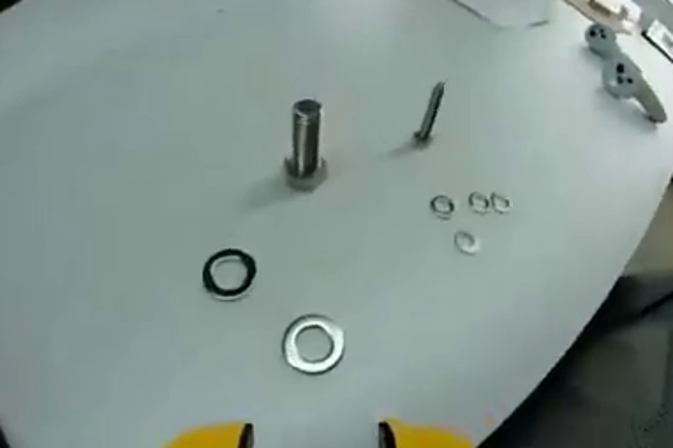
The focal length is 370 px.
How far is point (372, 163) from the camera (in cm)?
28.2
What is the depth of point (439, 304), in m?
0.230
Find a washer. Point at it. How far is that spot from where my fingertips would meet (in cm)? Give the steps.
Where the fingertips would meet: pixel (303, 403), depth: about 12.4 cm
Washer: pixel (309, 323), depth: about 22.3 cm
Forward = object depth - fingertip depth = 22.3 - 12.4 = 9.9 cm
Right of the fingertips: about 0.2 cm
Down from the fingertips: about -1.2 cm
Straight-line distance = sqrt(forward^2 + right^2 + down^2) = sqrt(9.9^2 + 0.2^2 + (-1.2)^2) = 10.0 cm
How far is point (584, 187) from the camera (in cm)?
28.7
